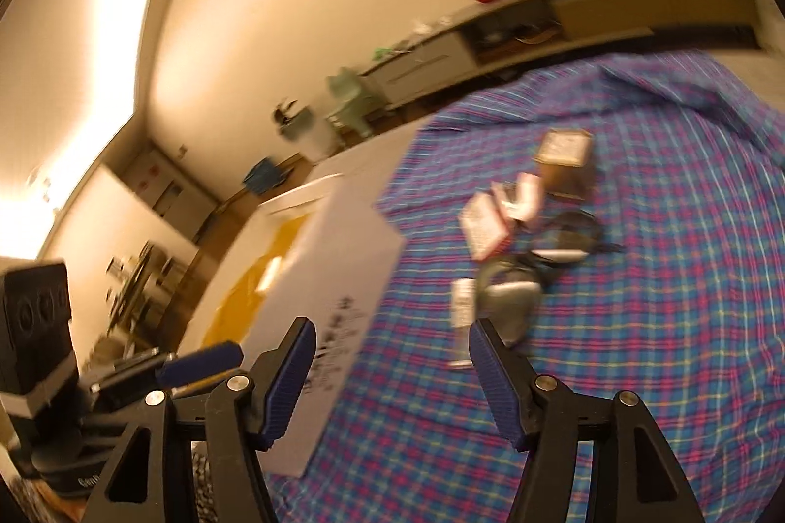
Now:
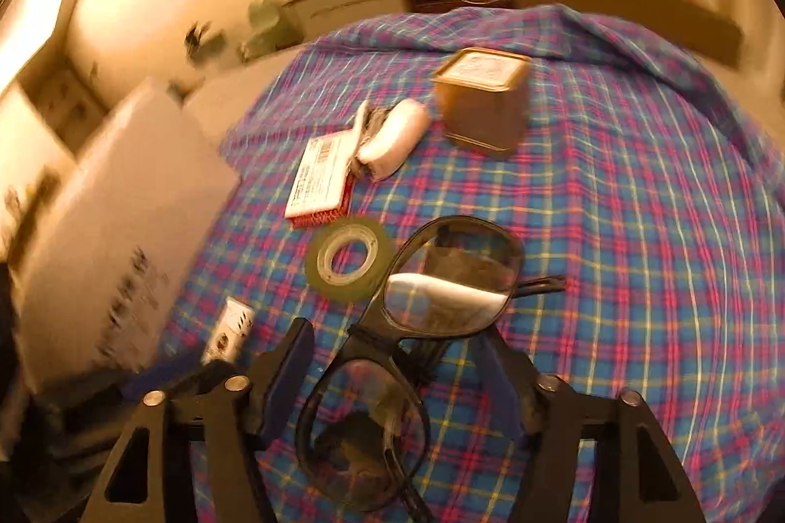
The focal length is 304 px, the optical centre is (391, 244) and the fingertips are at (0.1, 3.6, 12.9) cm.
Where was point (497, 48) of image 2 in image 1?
[566, 115]
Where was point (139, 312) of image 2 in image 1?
[343, 341]
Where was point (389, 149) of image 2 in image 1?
[528, 212]
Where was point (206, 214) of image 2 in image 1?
[387, 268]
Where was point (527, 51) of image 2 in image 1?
[587, 111]
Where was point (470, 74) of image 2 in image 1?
[556, 153]
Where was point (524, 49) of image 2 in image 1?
[585, 110]
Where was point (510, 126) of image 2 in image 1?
[585, 179]
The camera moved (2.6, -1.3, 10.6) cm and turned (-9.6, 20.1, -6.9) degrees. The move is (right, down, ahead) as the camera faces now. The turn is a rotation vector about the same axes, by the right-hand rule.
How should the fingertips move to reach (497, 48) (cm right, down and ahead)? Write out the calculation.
Match in image 1: (566, 115)
Lens distortion: too large to triangulate
Depth by eye ≈ 22.7 cm
Right of the camera ≈ 9.9 cm
Down from the camera ≈ -18.2 cm
From the fingertips = (right, down, depth) - fingertips = (9.9, -18.2, 22.7) - (0.1, 3.6, 12.9) = (9.8, -21.8, 9.8) cm
Between the fingers? no
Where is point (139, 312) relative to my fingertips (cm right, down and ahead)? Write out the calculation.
Match in image 1: (343, 341)
Lens distortion: too large to triangulate
Depth by eye ≈ 15.6 cm
Right of the camera ≈ -17.9 cm
Down from the camera ≈ 4.8 cm
From the fingertips = (right, down, depth) - fingertips = (-17.9, 4.8, 15.6) - (0.1, 3.6, 12.9) = (-18.0, 1.2, 2.7) cm
Between the fingers? no
